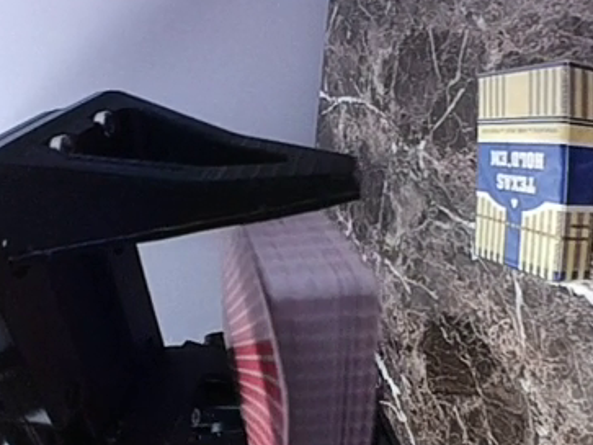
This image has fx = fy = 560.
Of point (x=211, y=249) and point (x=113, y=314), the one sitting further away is point (x=211, y=249).
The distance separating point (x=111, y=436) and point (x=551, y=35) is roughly 24 centimetres.
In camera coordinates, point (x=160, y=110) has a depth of 14 centimetres.
